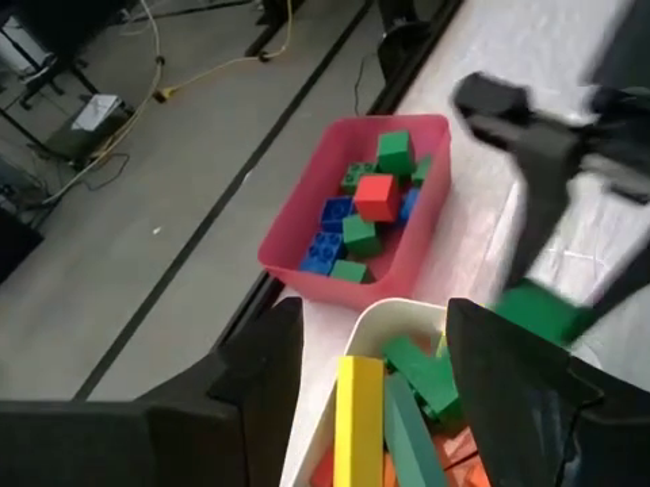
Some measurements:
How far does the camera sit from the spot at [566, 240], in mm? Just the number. 351
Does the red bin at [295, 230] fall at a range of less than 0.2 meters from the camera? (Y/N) N
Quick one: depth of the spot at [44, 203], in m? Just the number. 2.597
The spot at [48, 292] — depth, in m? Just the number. 2.121
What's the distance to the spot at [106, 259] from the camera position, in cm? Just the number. 209.8
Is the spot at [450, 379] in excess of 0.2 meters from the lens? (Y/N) Y
